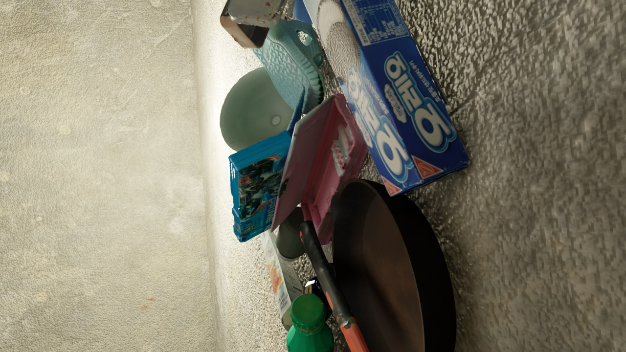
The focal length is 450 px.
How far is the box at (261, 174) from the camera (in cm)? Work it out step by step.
Opposite edges: (304, 89), (263, 232)
Real size ≈ 22.9 cm
Apparent size = √((304 - 263)² + (232 - 89)²) = 149 px
Distance from the camera = focal length · real size / apparent size = 450 · 22.9 / 149 = 69.2 cm
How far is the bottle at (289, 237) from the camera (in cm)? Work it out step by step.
Opposite edges: (295, 207), (296, 258)
Real size ≈ 8.7 cm
Apparent size = √((296 - 295)² + (258 - 207)²) = 51 px
Distance from the camera = focal length · real size / apparent size = 450 · 8.7 / 51 = 76.8 cm
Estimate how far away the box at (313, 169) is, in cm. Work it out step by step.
Opposite edges: (342, 93), (309, 220)
Real size ≈ 18.0 cm
Apparent size = √((342 - 309)² + (220 - 93)²) = 131 px
Distance from the camera = focal length · real size / apparent size = 450 · 18.0 / 131 = 61.8 cm
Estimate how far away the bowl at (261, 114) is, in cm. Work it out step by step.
Opposite edges: (222, 136), (280, 94)
Real size ≈ 12.6 cm
Apparent size = √((280 - 222)² + (136 - 94)²) = 72 px
Distance from the camera = focal length · real size / apparent size = 450 · 12.6 / 72 = 78.8 cm
